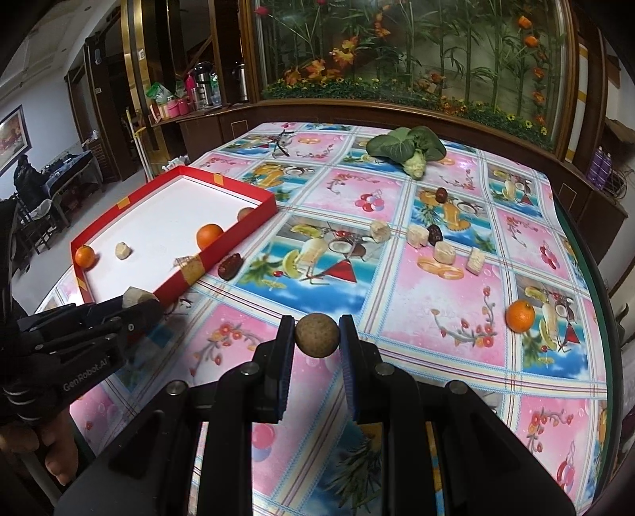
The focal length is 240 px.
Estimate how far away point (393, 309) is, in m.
0.196
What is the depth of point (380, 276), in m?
0.223
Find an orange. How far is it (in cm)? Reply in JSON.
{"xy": [208, 233], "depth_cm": 23.4}
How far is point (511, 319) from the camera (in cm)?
16.1
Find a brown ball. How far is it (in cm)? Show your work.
Location: (316, 330)
Endpoints: (317, 312), (317, 357)
Apparent size = 357 - 312 = 45 px
Actual size ≈ 2.1 cm
Depth = focal length · actual size / apparent size = 240 · 2.1 / 45 = 11.2 cm
